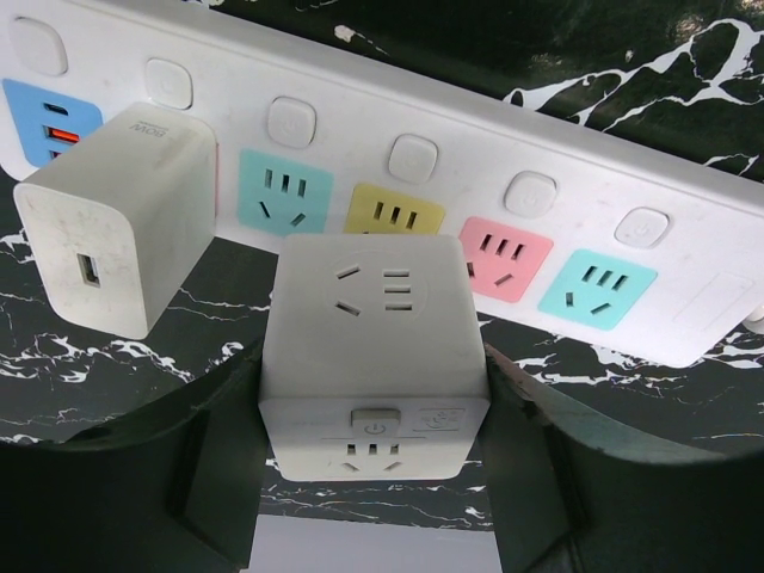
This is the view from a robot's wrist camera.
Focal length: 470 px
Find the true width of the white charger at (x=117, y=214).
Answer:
~0.065 metres
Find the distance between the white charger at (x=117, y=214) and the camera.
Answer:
~0.118 metres
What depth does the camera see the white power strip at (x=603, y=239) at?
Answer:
~0.165 metres
